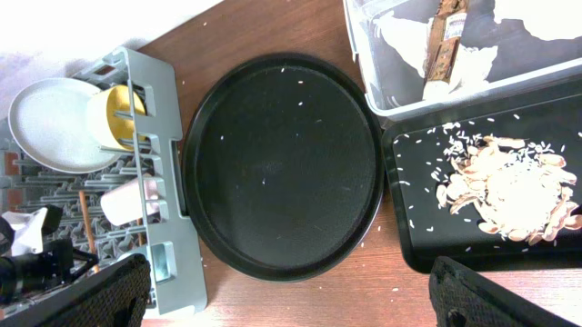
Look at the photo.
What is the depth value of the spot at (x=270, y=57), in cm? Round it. approximately 48 centimeters
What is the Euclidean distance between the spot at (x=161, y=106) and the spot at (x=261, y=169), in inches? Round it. approximately 9 inches
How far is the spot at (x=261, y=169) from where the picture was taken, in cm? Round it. approximately 49 centimeters
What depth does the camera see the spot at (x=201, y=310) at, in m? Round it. approximately 0.53 meters
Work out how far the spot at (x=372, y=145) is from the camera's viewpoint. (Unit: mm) approximately 416 millimeters
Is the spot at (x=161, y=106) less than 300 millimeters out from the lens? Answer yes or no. no
